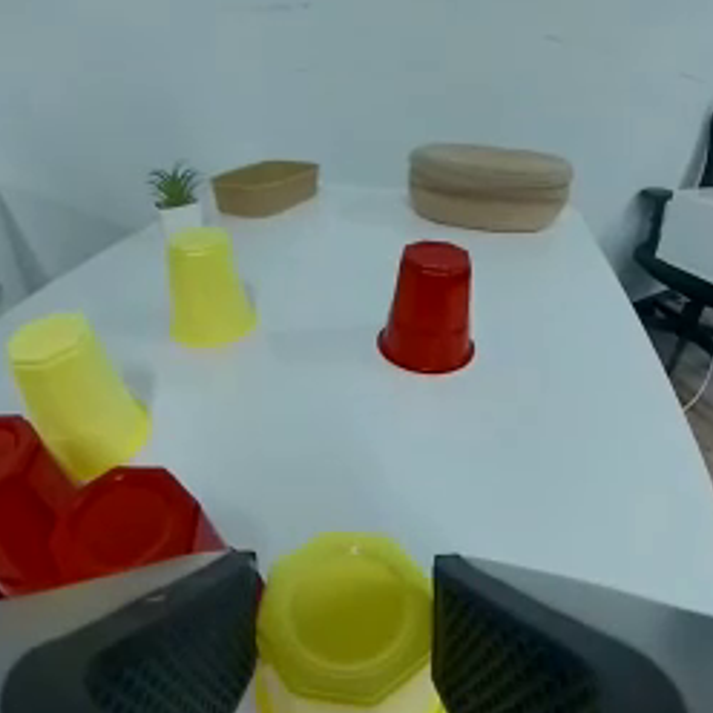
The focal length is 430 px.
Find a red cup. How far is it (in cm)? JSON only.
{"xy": [426, 329], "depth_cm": 29.2}
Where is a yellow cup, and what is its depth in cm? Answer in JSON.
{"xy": [211, 309], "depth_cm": 32.1}
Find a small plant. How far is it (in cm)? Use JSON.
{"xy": [176, 188], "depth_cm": 49.6}
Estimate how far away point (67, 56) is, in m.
0.563
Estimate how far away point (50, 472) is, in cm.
14.9
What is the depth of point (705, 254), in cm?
121.4
